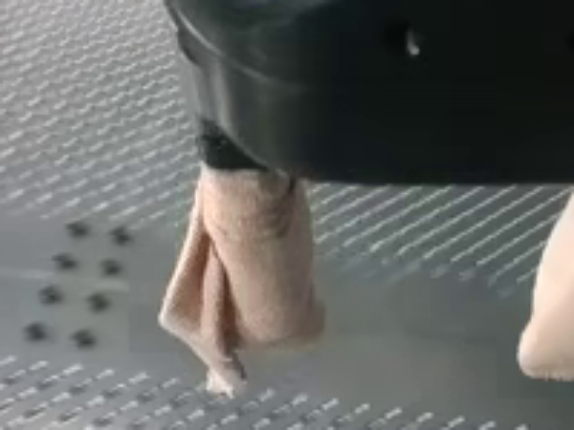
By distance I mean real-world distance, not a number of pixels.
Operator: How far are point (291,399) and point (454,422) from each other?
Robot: Roughly 105 mm.
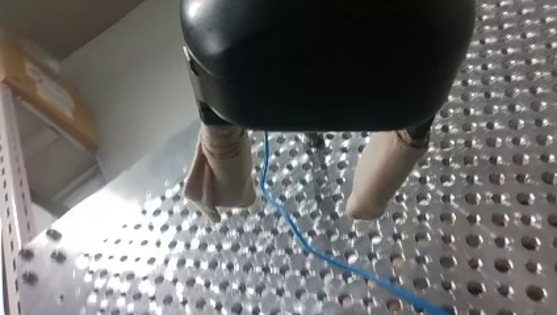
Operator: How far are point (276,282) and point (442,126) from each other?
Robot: Roughly 158 mm.
